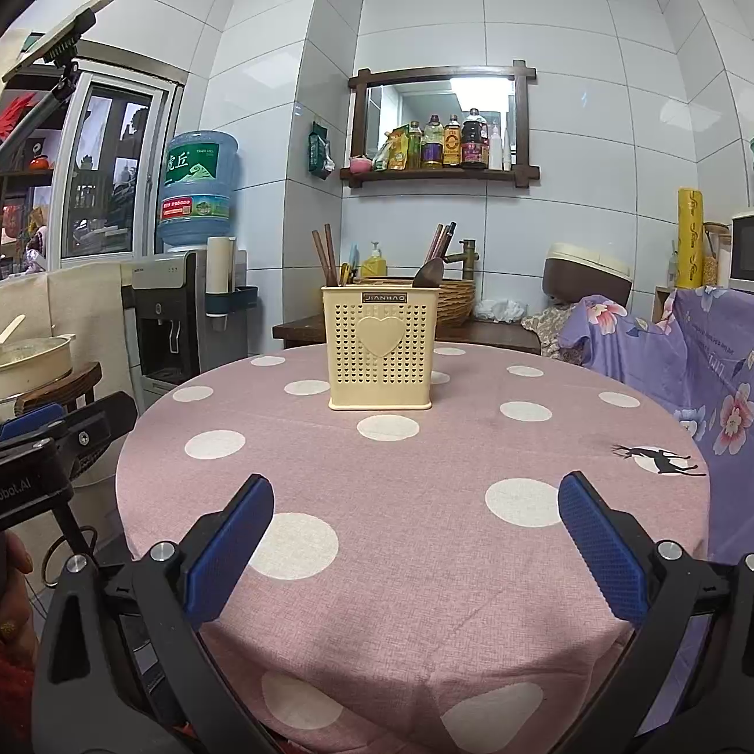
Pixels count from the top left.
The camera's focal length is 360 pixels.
### Give the depth of the perforated cream plastic utensil basket seen at (380, 328) relative to the camera. No need to be exact.
approximately 42 centimeters

### More than 5.6 centimeters wide: is that true of the perforated cream plastic utensil basket seen at (380, 328)? Return a boolean.
true

